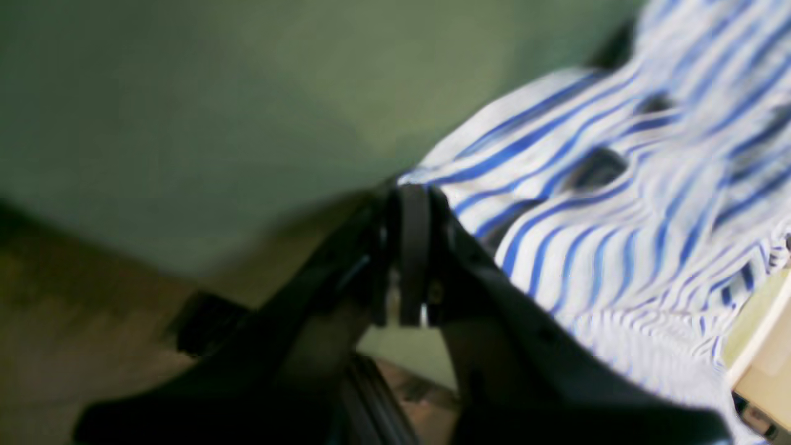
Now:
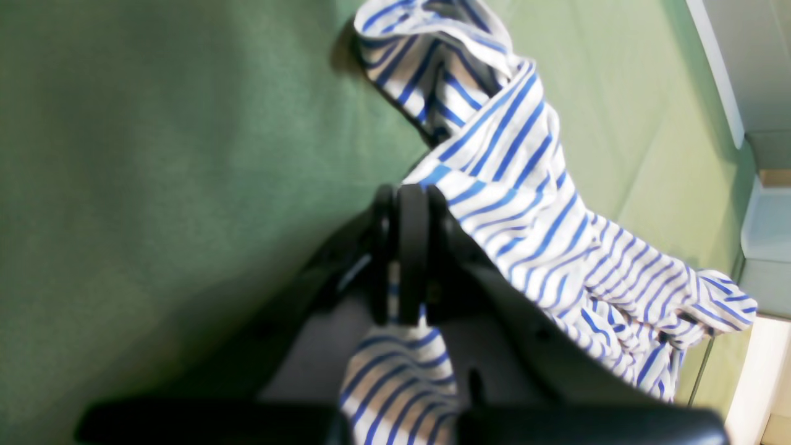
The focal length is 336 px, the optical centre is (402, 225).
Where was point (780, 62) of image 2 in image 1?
out of view
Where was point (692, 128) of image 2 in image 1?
out of view
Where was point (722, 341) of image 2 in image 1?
[772, 278]
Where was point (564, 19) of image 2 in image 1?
out of view
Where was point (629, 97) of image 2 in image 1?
out of view
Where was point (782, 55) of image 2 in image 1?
out of view
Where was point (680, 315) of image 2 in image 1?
[786, 240]
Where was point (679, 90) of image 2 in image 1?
out of view
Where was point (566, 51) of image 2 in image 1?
out of view
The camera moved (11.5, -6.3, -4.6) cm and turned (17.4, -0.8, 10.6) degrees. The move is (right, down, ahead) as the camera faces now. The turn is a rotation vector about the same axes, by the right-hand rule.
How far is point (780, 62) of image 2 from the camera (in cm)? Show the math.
Same point in image 1: out of view, so can't triangulate
Estimated depth ~ 47.3 cm
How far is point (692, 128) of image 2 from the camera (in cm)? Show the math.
Same point in image 1: out of view, so can't triangulate
Estimated depth ~ 44.3 cm
